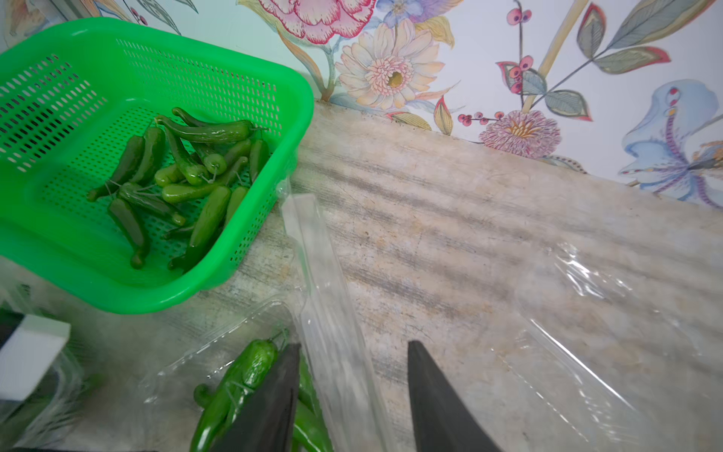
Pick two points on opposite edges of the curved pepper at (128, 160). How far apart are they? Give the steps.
Physical size ≈ 8.2 cm
Endpoints: (101, 196), (144, 140)
Size in the image = √((144 - 101)² + (196 - 140)²) = 71 px
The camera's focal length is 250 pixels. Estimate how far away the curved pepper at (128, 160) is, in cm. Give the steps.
Distance from the camera = focal length · physical size / size in the image = 250 · 8.2 / 71 = 28.9 cm
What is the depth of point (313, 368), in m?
0.243
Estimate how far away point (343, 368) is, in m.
0.244
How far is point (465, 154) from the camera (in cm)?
36.5
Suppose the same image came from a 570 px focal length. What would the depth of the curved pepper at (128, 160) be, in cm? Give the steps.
Distance from the camera = focal length · physical size / size in the image = 570 · 8.2 / 71 = 65.8 cm
